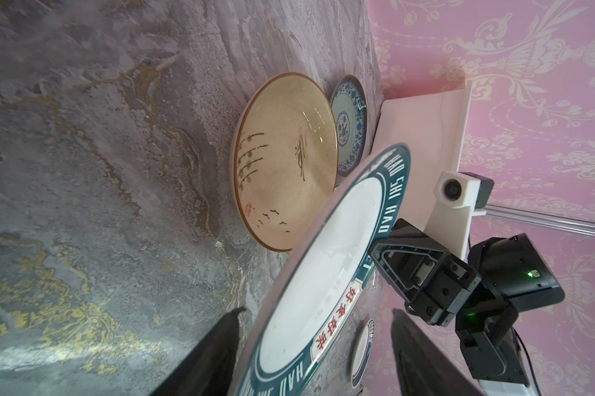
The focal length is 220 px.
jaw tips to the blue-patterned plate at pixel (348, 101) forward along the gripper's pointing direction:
347 mm.
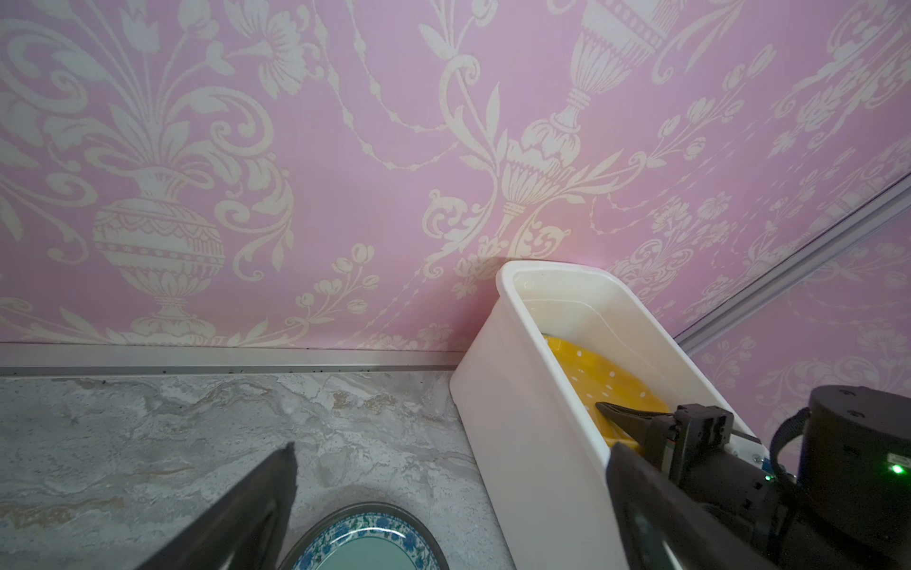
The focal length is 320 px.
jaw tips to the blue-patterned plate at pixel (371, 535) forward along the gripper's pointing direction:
95 mm.
